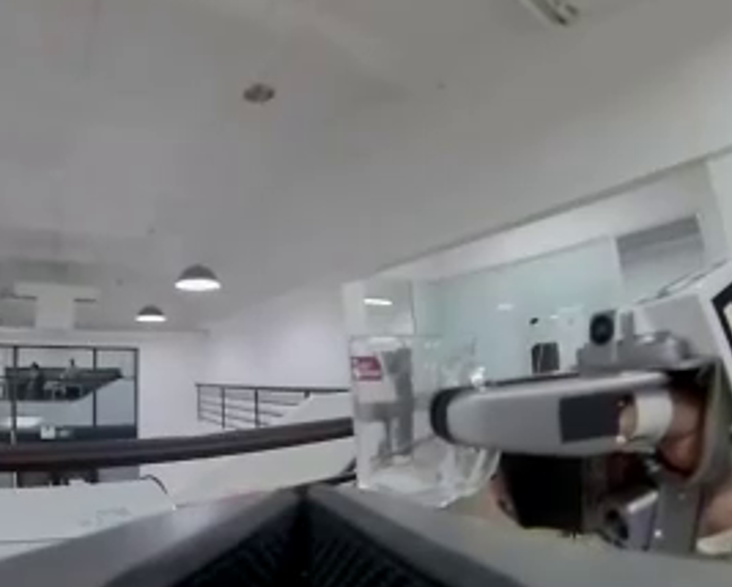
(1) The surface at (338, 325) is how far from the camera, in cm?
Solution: 497.0cm
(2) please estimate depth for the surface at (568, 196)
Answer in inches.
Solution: 111.7in
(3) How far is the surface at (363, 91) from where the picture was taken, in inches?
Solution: 136.8in
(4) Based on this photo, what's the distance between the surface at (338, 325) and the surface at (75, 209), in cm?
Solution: 366.3cm
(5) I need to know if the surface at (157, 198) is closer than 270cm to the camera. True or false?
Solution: false
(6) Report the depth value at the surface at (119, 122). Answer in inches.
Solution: 124.8in
